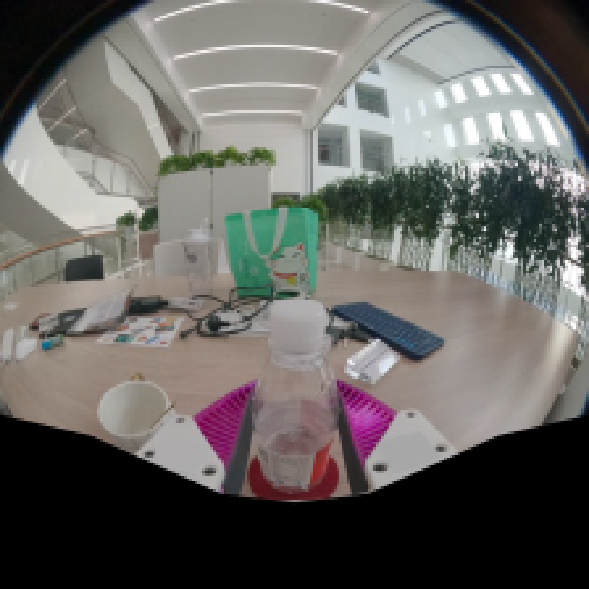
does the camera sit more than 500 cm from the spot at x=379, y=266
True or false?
false
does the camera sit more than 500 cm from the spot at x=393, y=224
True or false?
false
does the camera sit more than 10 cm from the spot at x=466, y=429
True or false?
true
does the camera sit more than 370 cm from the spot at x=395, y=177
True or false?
false
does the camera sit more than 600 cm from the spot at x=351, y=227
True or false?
false
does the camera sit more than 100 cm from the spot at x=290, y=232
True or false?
false
